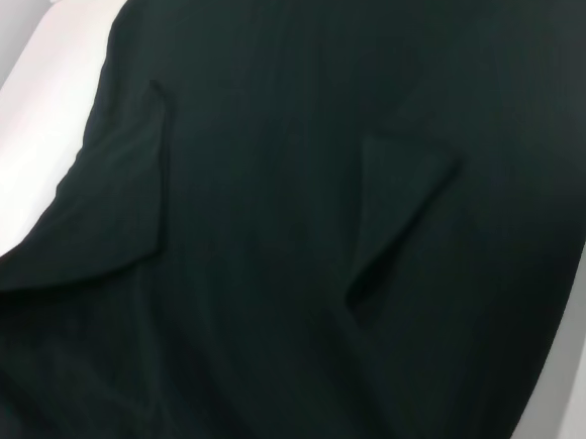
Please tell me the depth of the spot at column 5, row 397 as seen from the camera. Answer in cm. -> 43.3
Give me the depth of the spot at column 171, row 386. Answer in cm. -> 34.4
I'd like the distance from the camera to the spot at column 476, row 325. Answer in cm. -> 25.3
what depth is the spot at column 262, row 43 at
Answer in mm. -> 460
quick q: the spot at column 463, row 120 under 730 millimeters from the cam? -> yes
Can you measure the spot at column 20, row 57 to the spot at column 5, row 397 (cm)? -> 59.6
